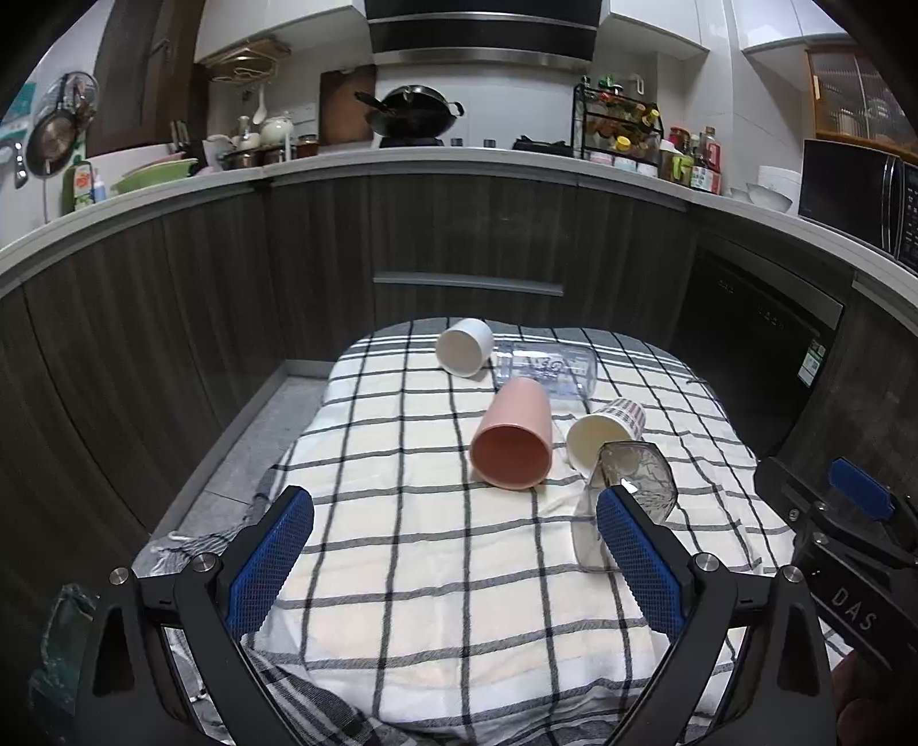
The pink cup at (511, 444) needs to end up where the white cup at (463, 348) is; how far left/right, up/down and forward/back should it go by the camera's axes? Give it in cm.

left 4.2 cm, up 10.6 cm, forward 13.2 cm

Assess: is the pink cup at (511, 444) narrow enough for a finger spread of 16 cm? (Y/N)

Y

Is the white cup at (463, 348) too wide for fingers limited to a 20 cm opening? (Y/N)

N

